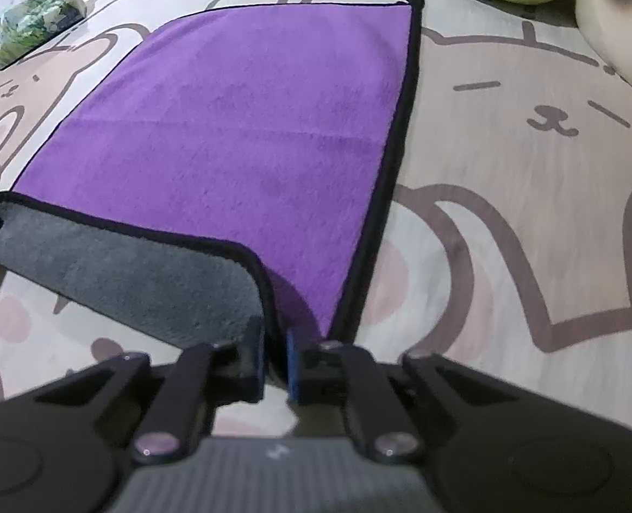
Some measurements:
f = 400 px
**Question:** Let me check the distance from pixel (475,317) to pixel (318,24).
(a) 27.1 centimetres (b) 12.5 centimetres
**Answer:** a

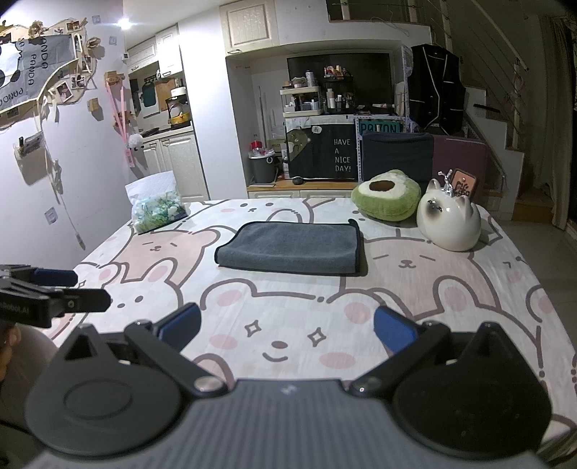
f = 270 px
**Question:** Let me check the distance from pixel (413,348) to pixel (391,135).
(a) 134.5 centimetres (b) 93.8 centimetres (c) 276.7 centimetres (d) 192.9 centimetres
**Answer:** a

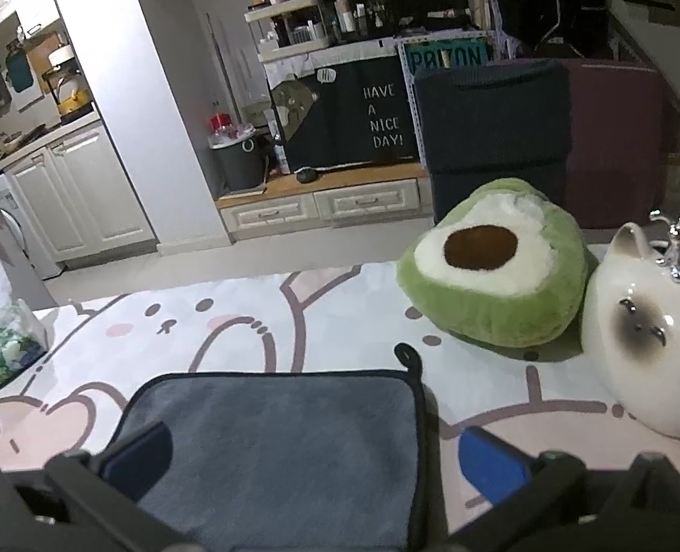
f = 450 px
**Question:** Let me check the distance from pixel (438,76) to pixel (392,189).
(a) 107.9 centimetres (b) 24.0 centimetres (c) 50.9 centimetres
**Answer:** a

